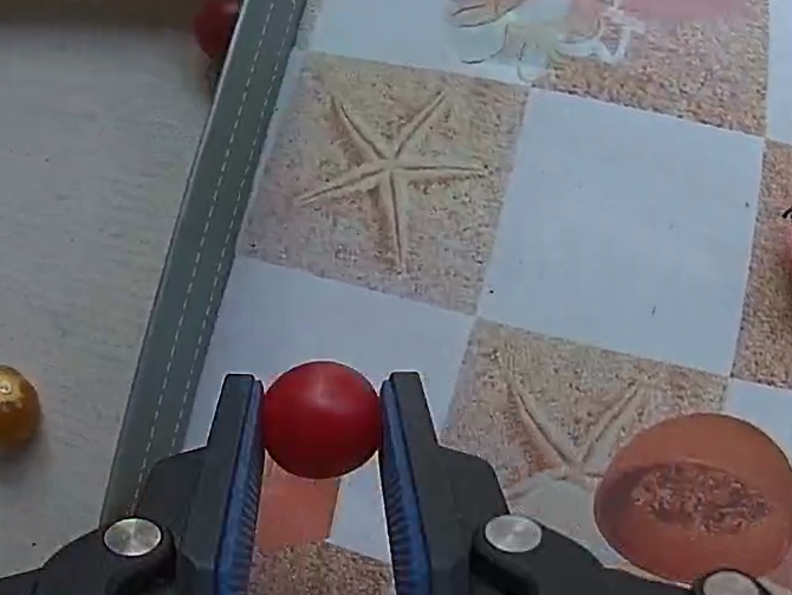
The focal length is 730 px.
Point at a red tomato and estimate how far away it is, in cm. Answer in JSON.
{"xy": [318, 408], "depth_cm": 10.6}
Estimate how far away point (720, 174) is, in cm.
16.6
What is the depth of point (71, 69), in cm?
22.8
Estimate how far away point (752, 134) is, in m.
0.17
